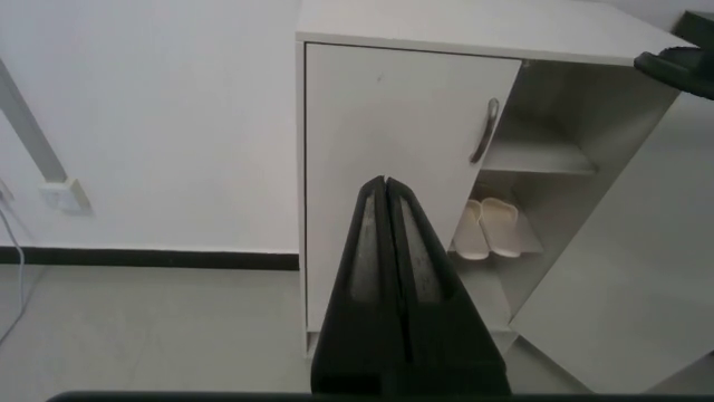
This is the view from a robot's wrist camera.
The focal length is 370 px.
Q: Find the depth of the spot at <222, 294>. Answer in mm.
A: 1052 millimetres
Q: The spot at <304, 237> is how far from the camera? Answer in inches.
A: 22.8 inches
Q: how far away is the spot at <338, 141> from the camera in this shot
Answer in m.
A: 0.460 metres
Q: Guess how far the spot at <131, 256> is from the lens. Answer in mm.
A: 1059 millimetres
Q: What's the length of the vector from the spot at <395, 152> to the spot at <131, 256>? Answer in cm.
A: 93.9 centimetres
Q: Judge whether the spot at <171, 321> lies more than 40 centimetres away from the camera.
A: Yep
